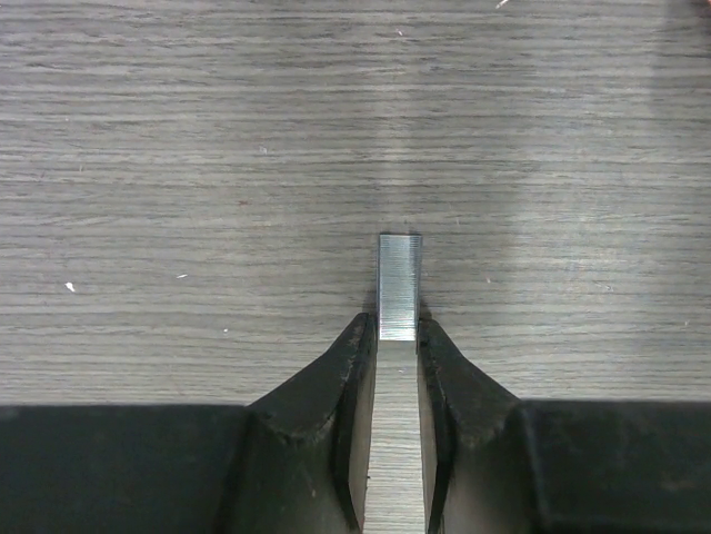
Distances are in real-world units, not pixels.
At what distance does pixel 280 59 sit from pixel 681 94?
9.9 cm

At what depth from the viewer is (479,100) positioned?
0.118m

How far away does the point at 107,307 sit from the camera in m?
0.159

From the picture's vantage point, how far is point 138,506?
1.22 inches

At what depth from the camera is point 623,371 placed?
0.487 ft

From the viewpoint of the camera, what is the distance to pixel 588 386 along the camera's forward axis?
15.3 cm

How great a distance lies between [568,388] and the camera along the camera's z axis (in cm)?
15.4

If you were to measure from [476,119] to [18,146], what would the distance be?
123mm

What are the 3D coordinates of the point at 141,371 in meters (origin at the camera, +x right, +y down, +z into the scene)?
(-0.072, 0.035, 0.169)

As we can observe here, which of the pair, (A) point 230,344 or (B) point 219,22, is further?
(A) point 230,344

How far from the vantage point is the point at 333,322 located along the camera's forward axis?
0.152m

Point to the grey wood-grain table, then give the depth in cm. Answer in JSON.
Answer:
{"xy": [152, 167], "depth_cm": 13.6}

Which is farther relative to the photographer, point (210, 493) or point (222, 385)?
point (222, 385)

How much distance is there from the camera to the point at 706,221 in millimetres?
124

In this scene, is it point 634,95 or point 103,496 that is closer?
point 103,496

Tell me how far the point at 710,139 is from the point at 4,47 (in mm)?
179

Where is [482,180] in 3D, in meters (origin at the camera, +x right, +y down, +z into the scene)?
(0.034, -0.023, 0.127)

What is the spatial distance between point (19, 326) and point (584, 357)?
18.4cm
